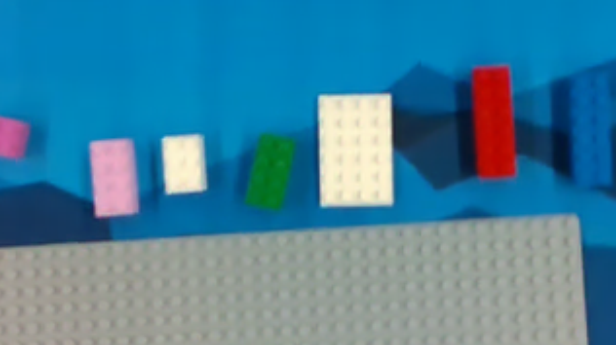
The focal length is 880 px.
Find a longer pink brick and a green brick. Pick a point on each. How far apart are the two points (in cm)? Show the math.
Longer pink brick: pixel (115, 178), depth ≈ 38.5 cm
Green brick: pixel (269, 172), depth ≈ 38.2 cm
Gap in the image plane ≈ 6.8 cm
Depth gap = 38.5 - 38.2 = 0.3 cm
Straight-line distance = √(gap in the image plane² + depth gap²) = √(6.8² + 0.3²) = 6.8 cm
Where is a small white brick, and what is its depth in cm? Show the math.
Position in the image: (184, 162)
Edges: (185, 135), (185, 193)
Apparent size = 193 - 135 = 58 px
Real size ≈ 2.6 cm
Depth = focal length × real size / apparent size = 880 × 2.6 / 58 = 39.4 cm
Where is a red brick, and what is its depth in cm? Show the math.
Position in the image: (492, 119)
Edges: (490, 67), (496, 178)
Apparent size = √((496 - 490)² + (178 - 67)²) = 111 px
Real size ≈ 4.8 cm
Depth = focal length × real size / apparent size = 880 × 4.8 / 111 = 38.1 cm
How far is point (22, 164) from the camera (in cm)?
39.6
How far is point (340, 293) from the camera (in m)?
0.39
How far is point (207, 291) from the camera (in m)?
0.39
